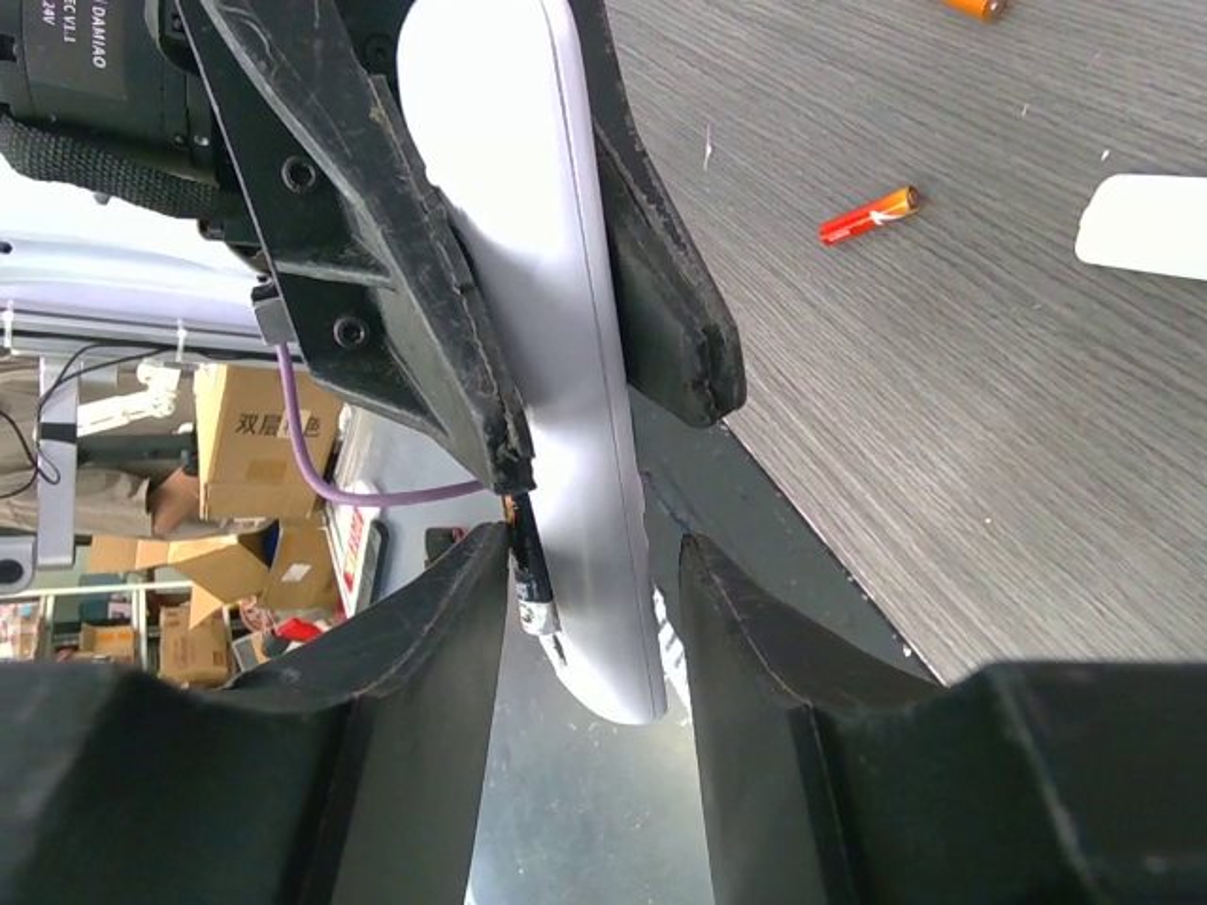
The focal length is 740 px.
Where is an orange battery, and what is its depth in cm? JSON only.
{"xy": [902, 202], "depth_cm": 27.9}
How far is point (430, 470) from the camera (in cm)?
68.6
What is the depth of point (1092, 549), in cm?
23.1
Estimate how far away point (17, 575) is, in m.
0.657
